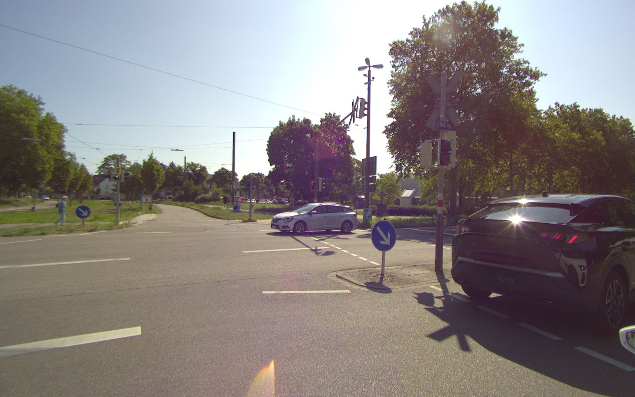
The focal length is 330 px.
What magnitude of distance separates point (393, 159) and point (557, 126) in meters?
18.2

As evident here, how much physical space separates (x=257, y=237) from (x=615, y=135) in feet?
204

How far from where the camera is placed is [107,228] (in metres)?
14.0

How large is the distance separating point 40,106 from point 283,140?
122 feet

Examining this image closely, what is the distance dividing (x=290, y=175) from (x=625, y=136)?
187ft

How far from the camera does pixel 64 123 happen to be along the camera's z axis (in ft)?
178

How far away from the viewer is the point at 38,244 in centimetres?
929

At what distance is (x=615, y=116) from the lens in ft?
182

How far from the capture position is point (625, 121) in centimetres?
5491

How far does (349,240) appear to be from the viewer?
12.1 m

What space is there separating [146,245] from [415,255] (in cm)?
773

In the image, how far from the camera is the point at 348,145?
1733 inches

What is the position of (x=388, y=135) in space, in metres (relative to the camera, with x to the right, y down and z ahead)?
(5.74, -5.32, 27.47)

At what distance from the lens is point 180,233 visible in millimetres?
13226

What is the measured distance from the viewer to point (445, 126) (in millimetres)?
7346

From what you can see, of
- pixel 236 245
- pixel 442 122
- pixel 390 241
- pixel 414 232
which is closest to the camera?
pixel 390 241

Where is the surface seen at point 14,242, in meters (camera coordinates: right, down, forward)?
(-9.28, 1.22, 9.90)

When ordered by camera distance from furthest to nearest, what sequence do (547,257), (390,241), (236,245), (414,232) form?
(414,232)
(236,245)
(390,241)
(547,257)

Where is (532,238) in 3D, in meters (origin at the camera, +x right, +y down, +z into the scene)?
(2.19, 0.37, 3.35)

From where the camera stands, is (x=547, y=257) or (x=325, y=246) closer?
(x=547, y=257)

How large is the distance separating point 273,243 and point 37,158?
3254 cm

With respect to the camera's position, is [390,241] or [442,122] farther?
[442,122]

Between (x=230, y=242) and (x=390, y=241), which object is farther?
(x=230, y=242)
